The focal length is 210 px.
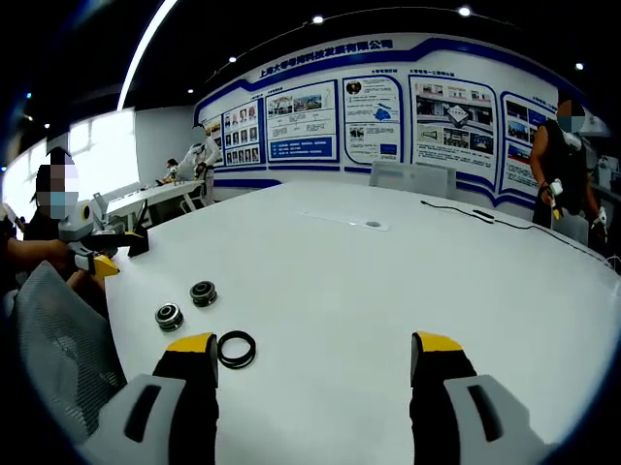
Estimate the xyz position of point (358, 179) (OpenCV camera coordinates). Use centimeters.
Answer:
(50.3, -69.9, 225.7)

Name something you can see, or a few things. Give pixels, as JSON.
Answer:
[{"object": "rings", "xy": [238, 350]}]

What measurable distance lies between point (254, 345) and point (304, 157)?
8.536 feet

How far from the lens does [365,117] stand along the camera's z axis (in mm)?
1891

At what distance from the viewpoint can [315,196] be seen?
2.844 feet

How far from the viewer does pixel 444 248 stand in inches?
15.69

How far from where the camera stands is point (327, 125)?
2155 millimetres

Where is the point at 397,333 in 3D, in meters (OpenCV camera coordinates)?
(0.097, 0.110, 0.211)

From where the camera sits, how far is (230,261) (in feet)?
1.240

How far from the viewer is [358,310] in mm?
252

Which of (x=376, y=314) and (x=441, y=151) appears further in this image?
(x=441, y=151)

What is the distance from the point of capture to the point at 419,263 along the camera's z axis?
351 millimetres

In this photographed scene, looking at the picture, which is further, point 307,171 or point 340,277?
point 307,171

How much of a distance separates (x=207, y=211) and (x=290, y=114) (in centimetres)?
222.7

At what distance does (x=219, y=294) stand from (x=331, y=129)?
2.351 metres

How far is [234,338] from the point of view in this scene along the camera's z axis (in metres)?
0.209

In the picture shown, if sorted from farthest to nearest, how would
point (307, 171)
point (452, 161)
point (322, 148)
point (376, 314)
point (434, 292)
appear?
point (307, 171)
point (322, 148)
point (452, 161)
point (434, 292)
point (376, 314)

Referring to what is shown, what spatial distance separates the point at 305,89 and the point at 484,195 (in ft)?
7.865
